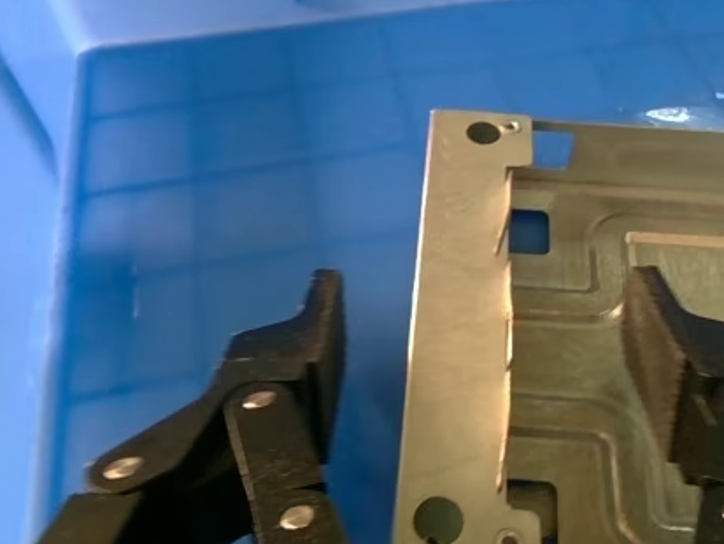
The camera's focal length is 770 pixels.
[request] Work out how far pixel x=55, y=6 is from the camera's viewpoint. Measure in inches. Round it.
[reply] 10 in
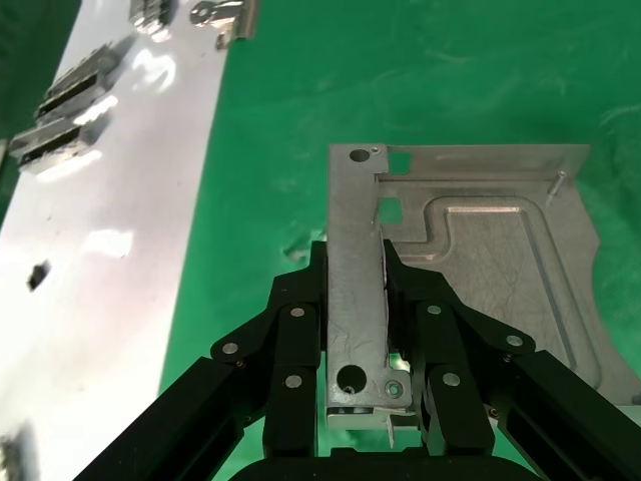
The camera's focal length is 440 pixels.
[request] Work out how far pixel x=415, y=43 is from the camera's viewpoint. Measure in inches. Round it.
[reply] 10 in
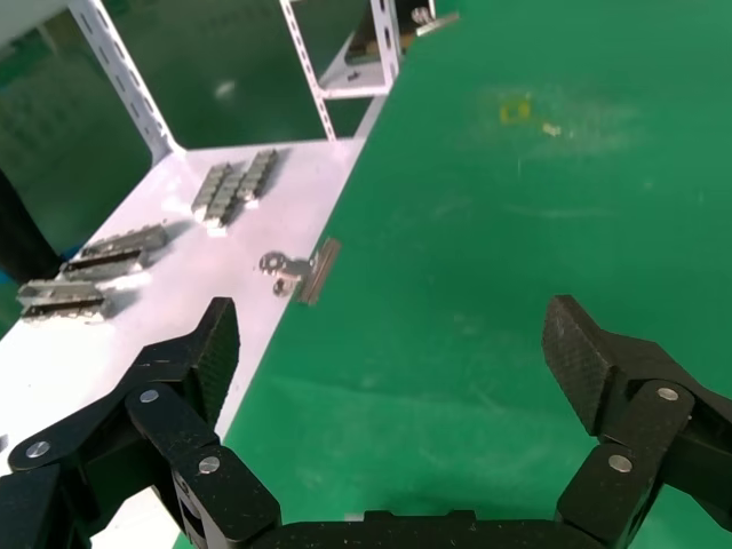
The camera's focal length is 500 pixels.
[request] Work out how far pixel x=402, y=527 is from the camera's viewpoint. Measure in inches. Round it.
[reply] 3 in
